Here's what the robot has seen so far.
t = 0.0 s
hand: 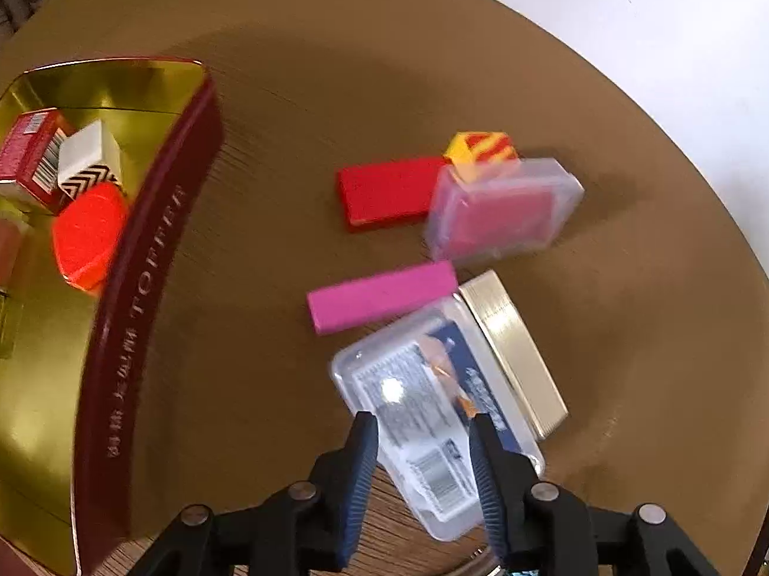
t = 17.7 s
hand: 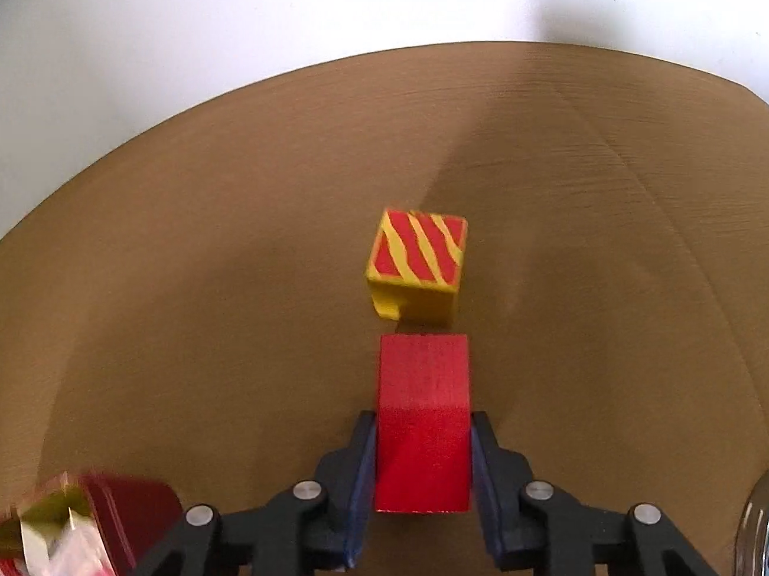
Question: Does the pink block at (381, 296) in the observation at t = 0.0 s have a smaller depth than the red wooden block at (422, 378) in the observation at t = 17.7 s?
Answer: No

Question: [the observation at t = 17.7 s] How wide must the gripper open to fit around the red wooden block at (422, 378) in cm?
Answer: 2.9 centimeters

